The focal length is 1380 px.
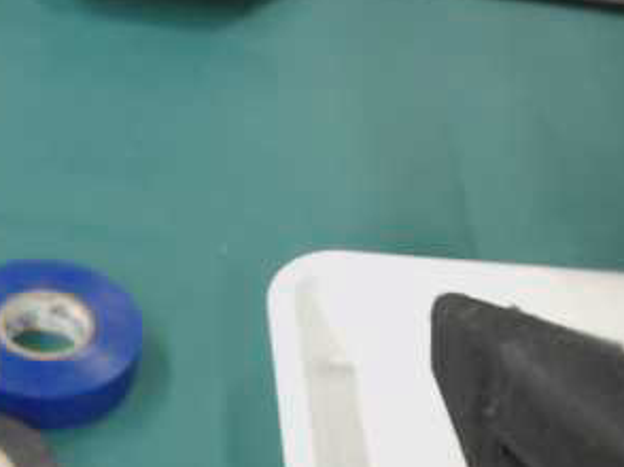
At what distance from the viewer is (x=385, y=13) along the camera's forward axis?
78.5 cm

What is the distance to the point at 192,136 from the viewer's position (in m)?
0.652

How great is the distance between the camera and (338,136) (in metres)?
0.677

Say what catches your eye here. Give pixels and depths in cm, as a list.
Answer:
- blue roll (56,338): 52.2 cm

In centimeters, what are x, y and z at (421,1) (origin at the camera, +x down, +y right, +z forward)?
(-13.4, 6.3, 80.5)

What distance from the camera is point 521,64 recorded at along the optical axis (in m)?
0.769

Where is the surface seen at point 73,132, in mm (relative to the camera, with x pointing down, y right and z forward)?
(-47, -111, 636)

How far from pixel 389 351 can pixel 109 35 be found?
0.259 m

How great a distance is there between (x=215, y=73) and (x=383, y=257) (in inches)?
8.00

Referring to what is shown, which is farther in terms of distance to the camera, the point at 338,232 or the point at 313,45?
the point at 313,45

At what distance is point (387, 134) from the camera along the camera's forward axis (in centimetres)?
68.6

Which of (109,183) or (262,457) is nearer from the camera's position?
(262,457)

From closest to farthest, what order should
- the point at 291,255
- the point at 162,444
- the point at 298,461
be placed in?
the point at 298,461 < the point at 162,444 < the point at 291,255

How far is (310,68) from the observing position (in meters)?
0.722

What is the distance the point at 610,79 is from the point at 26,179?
34.4cm

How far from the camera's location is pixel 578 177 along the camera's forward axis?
691 mm

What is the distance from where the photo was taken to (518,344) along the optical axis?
0.127 metres

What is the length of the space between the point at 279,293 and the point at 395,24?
30.5 cm
